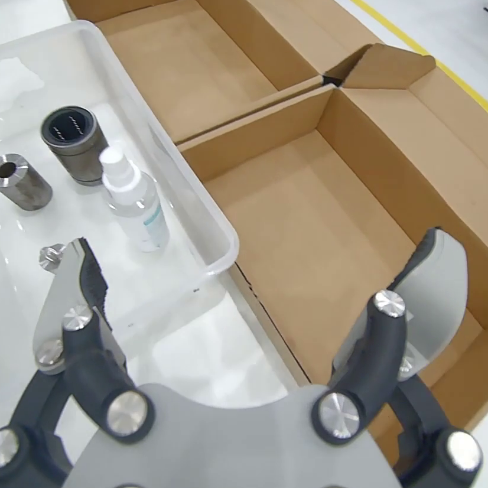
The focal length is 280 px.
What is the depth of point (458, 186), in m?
0.31
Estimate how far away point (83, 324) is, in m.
0.08
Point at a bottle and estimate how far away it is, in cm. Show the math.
Location: (135, 201)
Opposite edges: (108, 206), (157, 192)
Size in pixels = sqrt((157 - 108)^2 + (206 - 192)^2) = 51 px
True size ≈ 3.6 cm
Distance from the camera = focal length * true size / size in pixels = 280 * 3.6 / 51 = 19.8 cm
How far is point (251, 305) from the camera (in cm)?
25.7
